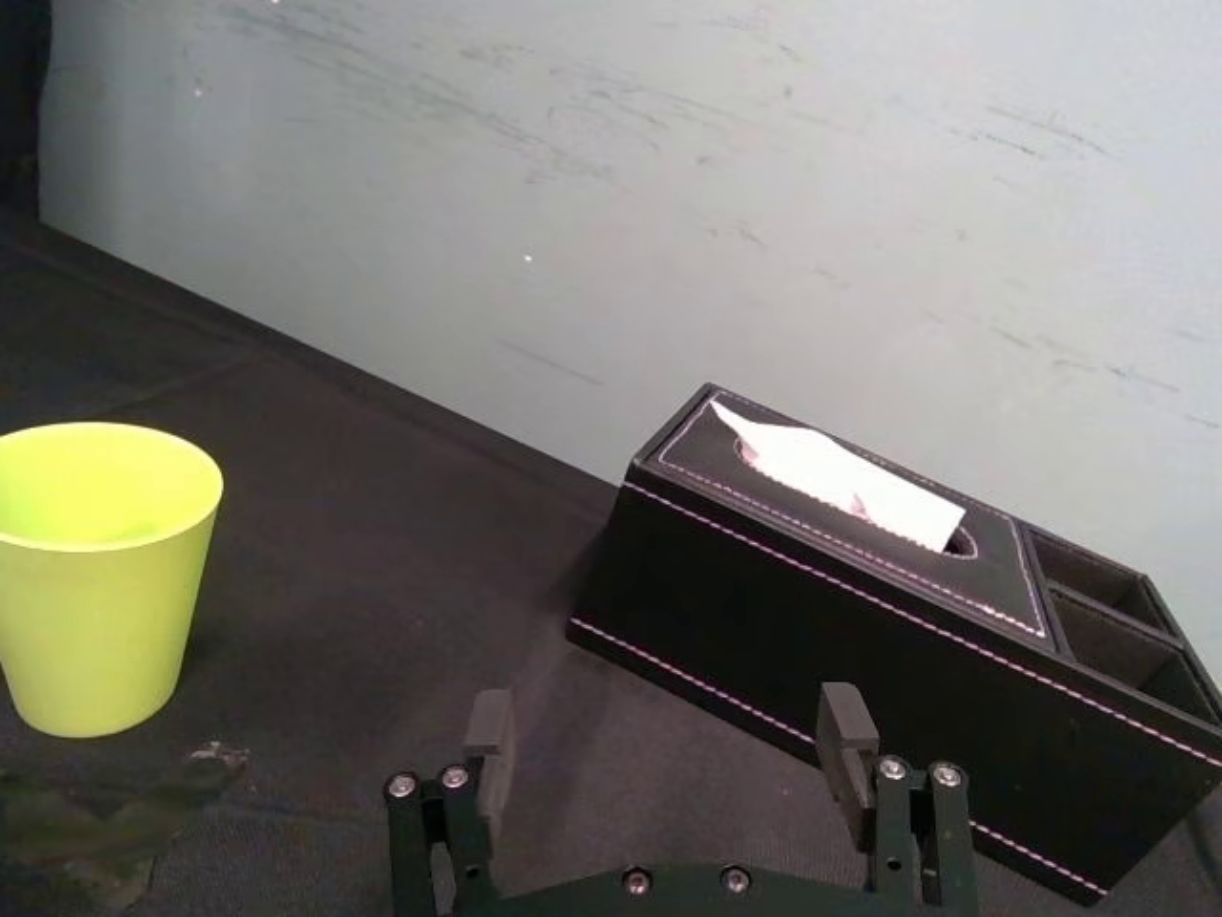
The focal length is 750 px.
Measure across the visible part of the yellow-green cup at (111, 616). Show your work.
True size ≈ 9.7 cm
Edges: (111, 423), (111, 734)
Apparent size = 734 - 423 = 311 px
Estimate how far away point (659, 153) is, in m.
0.642
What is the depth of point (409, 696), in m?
0.283
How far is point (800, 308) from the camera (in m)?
0.646
